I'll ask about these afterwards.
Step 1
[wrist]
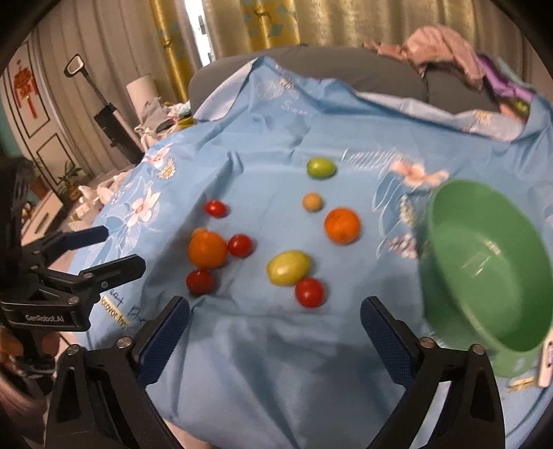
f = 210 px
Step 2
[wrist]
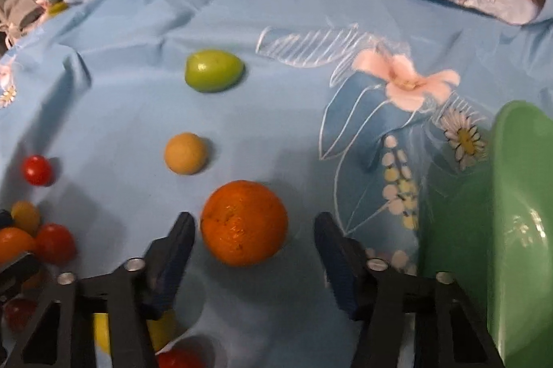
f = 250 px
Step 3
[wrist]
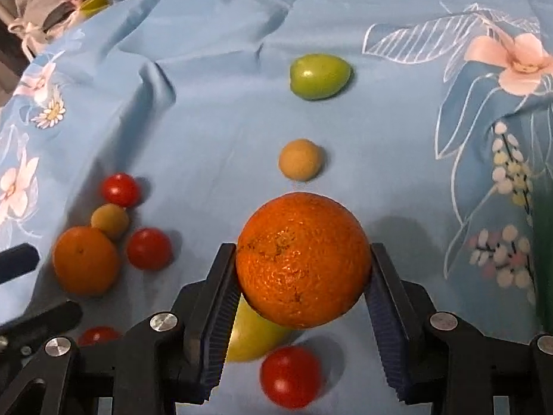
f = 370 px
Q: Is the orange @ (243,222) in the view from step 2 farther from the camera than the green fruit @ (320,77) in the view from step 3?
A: No.
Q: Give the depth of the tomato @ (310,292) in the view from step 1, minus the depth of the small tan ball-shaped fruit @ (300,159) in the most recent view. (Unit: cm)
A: -3.2cm.
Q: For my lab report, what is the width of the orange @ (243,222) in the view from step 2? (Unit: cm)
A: 3.9cm.
